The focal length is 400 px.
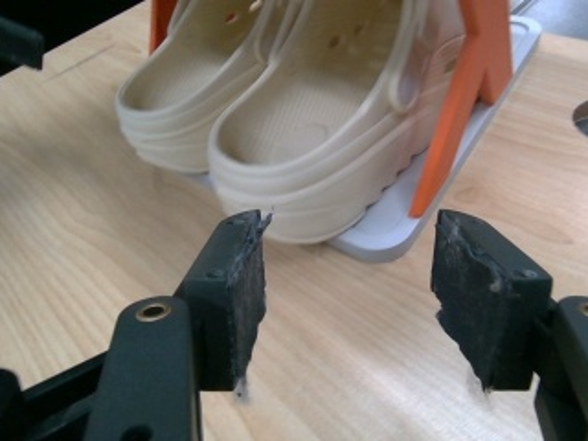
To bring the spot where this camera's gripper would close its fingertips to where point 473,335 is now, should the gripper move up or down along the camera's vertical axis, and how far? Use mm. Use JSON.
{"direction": "down", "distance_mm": 18}

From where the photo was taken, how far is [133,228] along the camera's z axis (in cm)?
27.0

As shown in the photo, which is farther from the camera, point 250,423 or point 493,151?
point 493,151

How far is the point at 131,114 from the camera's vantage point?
0.797ft

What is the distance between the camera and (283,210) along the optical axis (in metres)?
0.193

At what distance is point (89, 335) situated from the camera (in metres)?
0.225

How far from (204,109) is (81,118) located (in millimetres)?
199

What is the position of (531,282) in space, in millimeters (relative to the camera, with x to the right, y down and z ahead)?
(42, 11, 68)

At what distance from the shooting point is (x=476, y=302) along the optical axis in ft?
0.261

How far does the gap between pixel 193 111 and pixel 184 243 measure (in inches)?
3.16

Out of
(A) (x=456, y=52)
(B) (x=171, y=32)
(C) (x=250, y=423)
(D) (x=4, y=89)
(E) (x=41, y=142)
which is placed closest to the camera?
(C) (x=250, y=423)

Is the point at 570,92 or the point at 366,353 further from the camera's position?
the point at 570,92

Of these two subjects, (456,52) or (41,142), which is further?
(41,142)

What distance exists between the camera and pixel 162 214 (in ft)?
0.897

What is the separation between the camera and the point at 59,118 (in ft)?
1.264

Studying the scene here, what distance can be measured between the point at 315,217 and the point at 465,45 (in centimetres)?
10.7

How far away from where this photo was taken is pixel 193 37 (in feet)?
0.950

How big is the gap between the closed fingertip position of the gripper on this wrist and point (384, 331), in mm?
95

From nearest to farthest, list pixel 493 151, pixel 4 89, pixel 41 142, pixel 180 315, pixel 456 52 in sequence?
pixel 180 315 → pixel 456 52 → pixel 493 151 → pixel 41 142 → pixel 4 89

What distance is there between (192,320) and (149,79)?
0.802 feet

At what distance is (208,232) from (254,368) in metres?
0.096

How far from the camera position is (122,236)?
0.268m

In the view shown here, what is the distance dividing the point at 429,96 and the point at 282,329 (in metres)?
0.149

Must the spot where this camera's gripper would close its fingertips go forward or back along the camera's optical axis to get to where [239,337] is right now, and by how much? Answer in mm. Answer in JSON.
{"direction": "back", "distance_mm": 35}

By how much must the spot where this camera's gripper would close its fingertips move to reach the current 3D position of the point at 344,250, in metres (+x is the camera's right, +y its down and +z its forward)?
(0.013, 0.010, 0.108)

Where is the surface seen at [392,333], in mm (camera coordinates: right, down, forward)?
(47, 54, 188)

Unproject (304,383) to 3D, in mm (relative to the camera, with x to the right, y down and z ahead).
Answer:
(5, 75, 183)
